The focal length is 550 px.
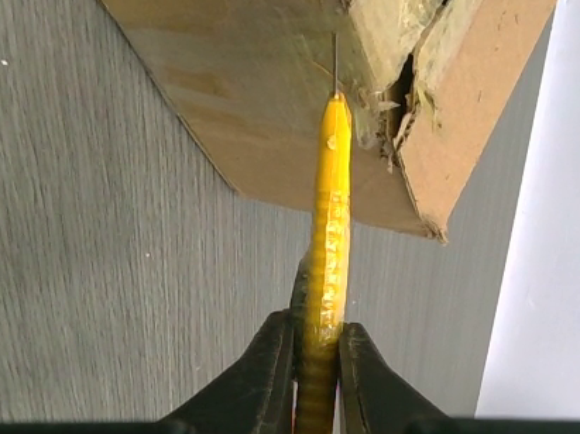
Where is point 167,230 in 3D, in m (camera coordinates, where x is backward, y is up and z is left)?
(-0.251, -0.006, 0.054)

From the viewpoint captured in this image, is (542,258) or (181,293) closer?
(181,293)

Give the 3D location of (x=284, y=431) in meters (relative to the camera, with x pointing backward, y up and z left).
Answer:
(-0.093, -0.037, 0.001)

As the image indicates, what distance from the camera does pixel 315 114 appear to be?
0.188m

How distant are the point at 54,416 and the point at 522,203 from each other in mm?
676

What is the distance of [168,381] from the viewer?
0.272 meters

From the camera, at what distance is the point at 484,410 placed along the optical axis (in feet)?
2.799

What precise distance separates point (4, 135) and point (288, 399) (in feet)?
0.464

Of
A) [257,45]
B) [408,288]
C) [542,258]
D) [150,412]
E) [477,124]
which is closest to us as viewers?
[257,45]

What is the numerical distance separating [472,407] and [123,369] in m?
0.687

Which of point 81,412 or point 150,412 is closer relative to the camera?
point 81,412

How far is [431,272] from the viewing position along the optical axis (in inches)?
20.66

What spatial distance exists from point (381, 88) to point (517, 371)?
763 millimetres

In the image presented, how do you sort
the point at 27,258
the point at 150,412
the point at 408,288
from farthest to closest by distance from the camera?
the point at 408,288 > the point at 150,412 > the point at 27,258

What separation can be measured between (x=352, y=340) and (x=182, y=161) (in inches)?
6.07

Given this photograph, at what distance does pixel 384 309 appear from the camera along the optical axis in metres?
0.458

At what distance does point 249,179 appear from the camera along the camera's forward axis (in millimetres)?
258

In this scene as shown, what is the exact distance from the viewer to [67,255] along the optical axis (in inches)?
8.45

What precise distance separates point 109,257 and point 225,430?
0.171 metres

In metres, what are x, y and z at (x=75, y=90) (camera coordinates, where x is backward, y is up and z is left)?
(-0.205, 0.044, 0.076)

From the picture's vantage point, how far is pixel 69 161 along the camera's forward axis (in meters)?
0.208

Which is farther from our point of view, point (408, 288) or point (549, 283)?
point (549, 283)

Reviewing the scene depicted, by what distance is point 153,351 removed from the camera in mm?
260
